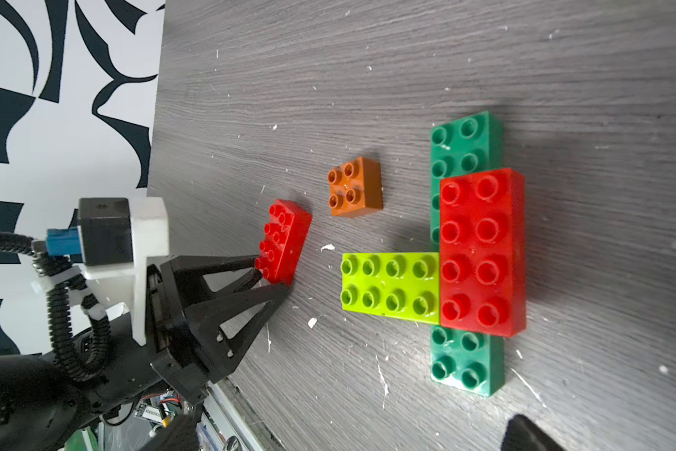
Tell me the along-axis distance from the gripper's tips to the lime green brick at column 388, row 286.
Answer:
8.3 cm
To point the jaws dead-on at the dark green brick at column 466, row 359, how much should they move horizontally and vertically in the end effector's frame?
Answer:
right 5.4 cm, down 3.2 cm
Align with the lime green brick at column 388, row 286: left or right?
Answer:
right
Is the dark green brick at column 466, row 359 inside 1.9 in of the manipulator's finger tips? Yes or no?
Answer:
no
